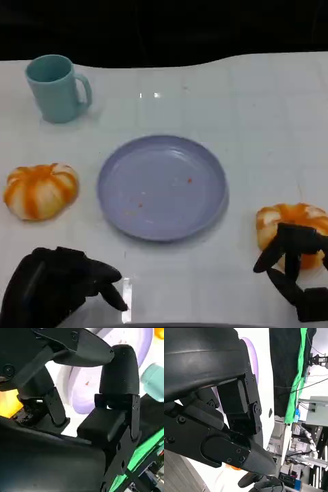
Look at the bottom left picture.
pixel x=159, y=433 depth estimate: 100.3 cm
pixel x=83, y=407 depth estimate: 38.1 cm
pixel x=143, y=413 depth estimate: 98.5 cm
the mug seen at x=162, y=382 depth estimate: 52.8 cm
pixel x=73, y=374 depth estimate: 29.9 cm
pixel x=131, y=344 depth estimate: 37.5 cm
